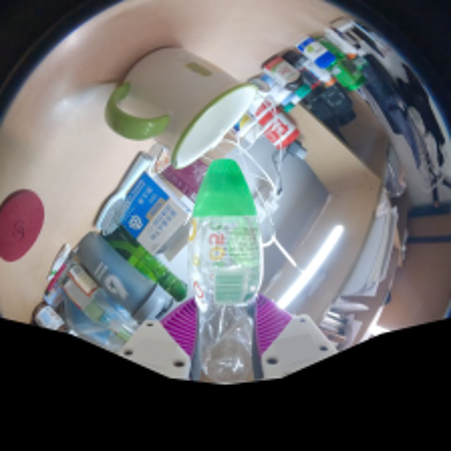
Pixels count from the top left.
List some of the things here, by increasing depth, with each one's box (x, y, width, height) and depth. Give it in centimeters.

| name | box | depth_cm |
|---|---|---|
| gray bottle | [77, 232, 96, 90] | 26.6 |
| white brush | [97, 153, 56, 83] | 27.6 |
| blue and white box | [121, 173, 70, 81] | 32.4 |
| red and white box | [254, 99, 46, 50] | 44.9 |

